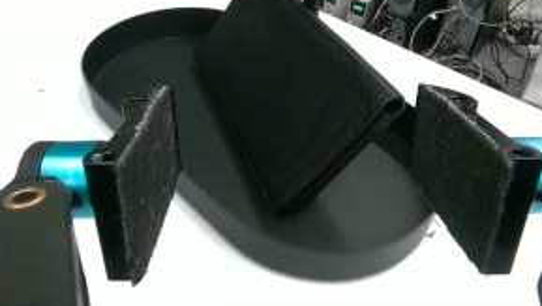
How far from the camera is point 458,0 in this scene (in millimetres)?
1497

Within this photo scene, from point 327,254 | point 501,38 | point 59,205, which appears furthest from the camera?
point 501,38

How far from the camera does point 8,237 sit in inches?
2.39

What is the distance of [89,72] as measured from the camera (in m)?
0.316

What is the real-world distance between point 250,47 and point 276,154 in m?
0.091

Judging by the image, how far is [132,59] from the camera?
359 mm

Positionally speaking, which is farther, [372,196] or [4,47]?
[4,47]

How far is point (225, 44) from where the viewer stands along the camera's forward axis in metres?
0.316

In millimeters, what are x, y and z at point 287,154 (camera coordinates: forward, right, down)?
(241, 10, 1)

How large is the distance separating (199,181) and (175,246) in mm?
49

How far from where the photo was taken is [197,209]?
0.788 ft

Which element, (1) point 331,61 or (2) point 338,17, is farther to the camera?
(2) point 338,17

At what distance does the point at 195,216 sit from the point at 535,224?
20.5 cm

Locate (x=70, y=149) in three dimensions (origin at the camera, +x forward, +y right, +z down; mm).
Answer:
(86, -43, -1)

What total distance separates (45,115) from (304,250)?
226 mm

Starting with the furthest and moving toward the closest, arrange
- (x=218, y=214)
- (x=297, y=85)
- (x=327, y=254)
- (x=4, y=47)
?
(x=4, y=47), (x=297, y=85), (x=218, y=214), (x=327, y=254)

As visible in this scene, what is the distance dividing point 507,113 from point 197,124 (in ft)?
0.837

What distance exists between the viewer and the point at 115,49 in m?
0.353

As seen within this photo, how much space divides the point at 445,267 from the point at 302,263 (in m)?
0.083

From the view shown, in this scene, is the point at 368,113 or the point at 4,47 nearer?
the point at 368,113

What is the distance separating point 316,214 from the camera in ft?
0.807

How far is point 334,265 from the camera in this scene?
20.4 centimetres

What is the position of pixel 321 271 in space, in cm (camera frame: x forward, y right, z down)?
(20.8, 2.5, 5.9)
